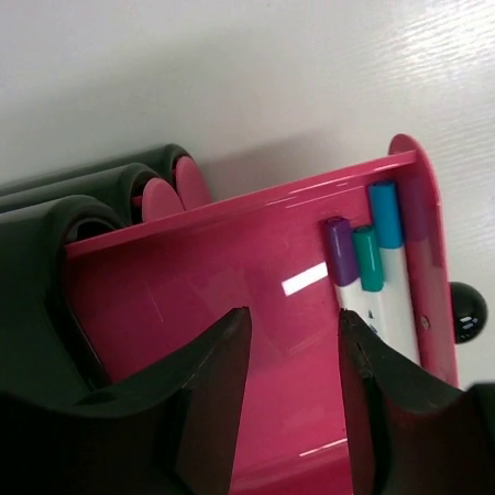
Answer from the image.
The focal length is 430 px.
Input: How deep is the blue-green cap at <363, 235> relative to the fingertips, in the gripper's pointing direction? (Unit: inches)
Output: I'd say 2.1 inches.
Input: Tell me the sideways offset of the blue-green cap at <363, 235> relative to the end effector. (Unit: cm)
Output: Best guess: 3.1 centimeters to the right.
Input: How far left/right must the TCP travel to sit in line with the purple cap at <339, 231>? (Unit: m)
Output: 0.020 meters to the right or so.
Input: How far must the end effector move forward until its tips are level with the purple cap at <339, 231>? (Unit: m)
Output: 0.053 meters.
